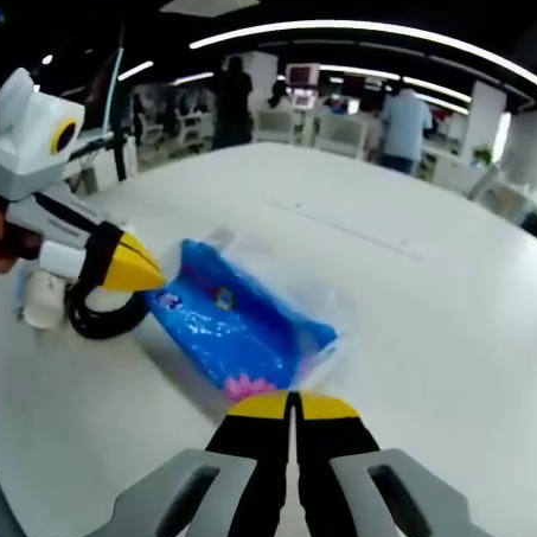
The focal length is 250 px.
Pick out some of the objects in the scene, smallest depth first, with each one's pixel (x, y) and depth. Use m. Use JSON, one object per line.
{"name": "pink flower", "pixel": [242, 388], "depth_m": 0.134}
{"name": "blue plastic bag", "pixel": [245, 339], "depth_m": 0.159}
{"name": "black cable coil", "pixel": [93, 325], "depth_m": 0.194}
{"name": "white chair", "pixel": [486, 181], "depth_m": 1.326}
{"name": "white chair", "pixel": [337, 134], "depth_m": 2.161}
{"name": "green potted plant", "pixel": [481, 154], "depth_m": 2.204}
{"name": "computer monitor", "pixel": [355, 87], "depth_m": 2.417}
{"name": "white chair", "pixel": [276, 126], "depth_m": 2.462}
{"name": "computer monitor", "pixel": [296, 75], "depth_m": 2.579}
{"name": "computer monitor", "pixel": [301, 98], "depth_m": 2.812}
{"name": "white chair", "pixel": [190, 133], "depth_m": 3.271}
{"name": "white chair", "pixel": [152, 132], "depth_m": 3.434}

